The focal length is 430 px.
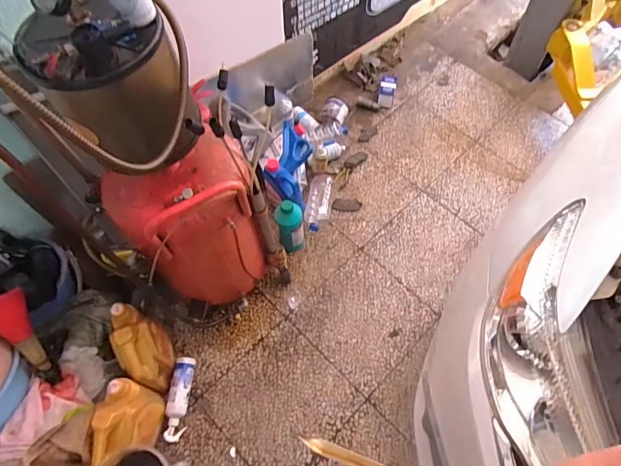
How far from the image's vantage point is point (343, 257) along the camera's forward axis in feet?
5.294

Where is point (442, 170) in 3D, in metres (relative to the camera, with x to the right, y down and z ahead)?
(0.563, -0.264, 1.779)

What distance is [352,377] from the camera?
1.395m

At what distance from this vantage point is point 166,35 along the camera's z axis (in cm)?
81.1

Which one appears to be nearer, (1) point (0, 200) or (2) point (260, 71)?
(1) point (0, 200)

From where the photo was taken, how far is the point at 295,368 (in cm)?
141.7

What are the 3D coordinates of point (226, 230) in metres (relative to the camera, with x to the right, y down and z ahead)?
(-0.218, -0.005, 1.119)

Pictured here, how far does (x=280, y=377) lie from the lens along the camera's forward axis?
1.404 m

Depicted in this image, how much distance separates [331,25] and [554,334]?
1.633 meters

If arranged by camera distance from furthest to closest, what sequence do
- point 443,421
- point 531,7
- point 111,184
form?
point 531,7 → point 111,184 → point 443,421

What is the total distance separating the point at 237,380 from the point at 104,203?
688 mm

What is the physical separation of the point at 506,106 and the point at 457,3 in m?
0.745

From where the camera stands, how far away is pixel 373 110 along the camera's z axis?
1.955 meters

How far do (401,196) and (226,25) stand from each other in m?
0.905

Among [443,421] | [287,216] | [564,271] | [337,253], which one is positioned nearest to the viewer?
[564,271]

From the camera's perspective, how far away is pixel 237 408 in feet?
4.452

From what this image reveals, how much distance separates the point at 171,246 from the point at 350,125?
1095 mm

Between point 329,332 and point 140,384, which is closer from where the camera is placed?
point 140,384

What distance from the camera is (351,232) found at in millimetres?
1661

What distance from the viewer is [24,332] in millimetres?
1143

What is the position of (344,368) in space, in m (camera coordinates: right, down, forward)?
(0.115, 0.451, 1.411)

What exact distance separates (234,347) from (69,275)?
55.4 cm

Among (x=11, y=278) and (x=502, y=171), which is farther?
(x=502, y=171)
